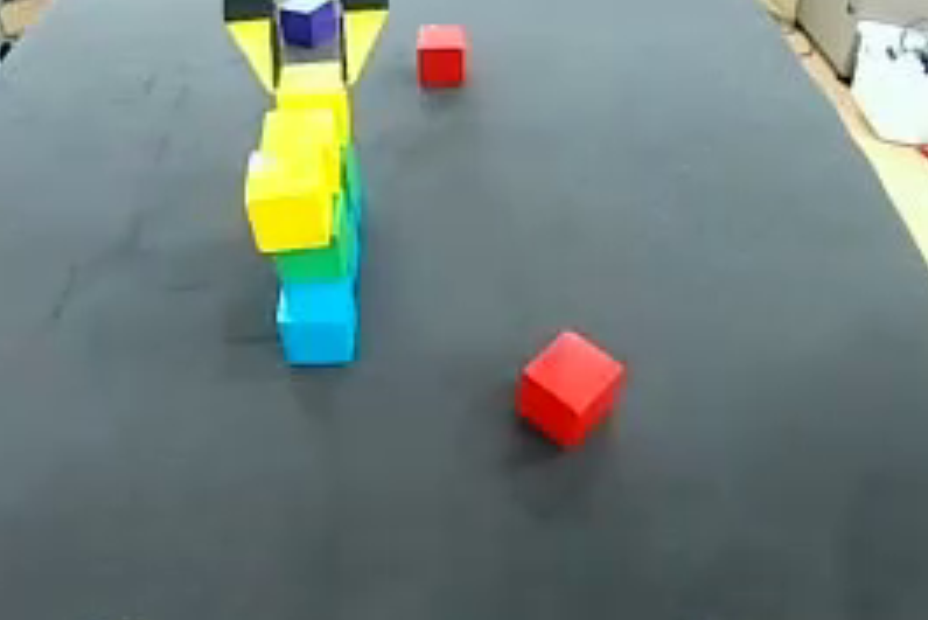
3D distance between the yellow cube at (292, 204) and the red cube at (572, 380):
5.2 in
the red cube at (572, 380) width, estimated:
1.7 in
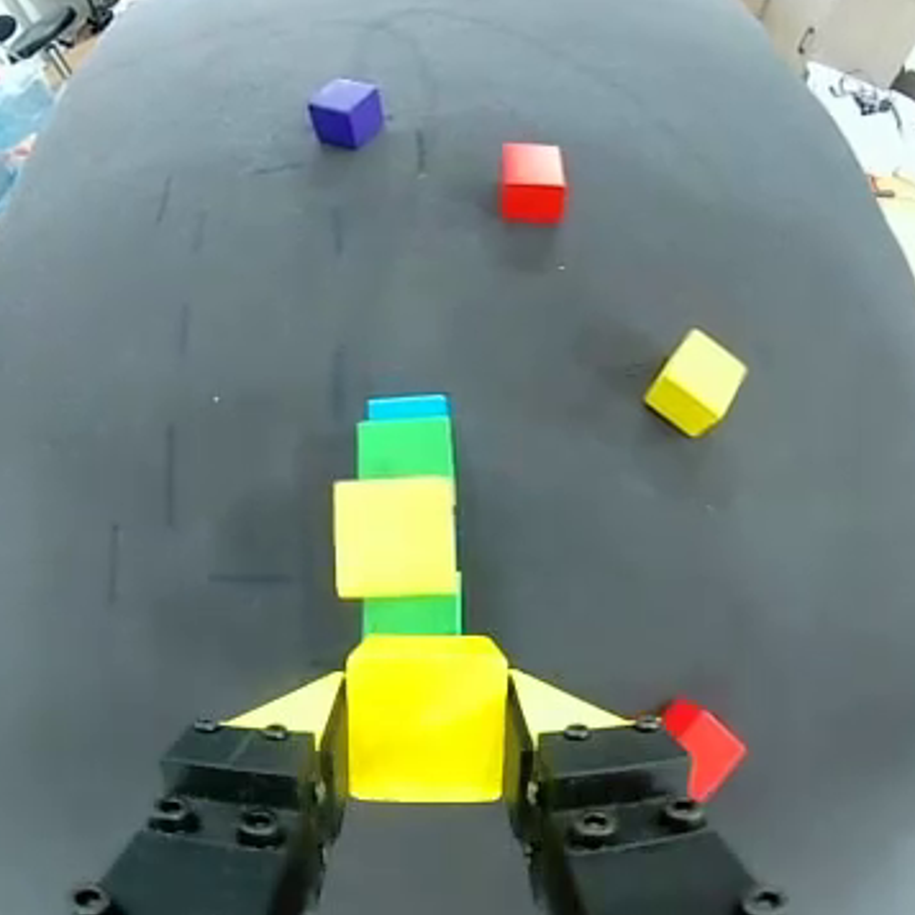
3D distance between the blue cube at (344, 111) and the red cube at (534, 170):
4.4 in
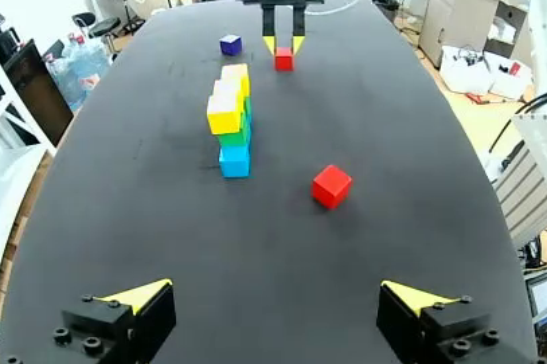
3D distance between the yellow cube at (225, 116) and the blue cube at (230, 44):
11.4 in
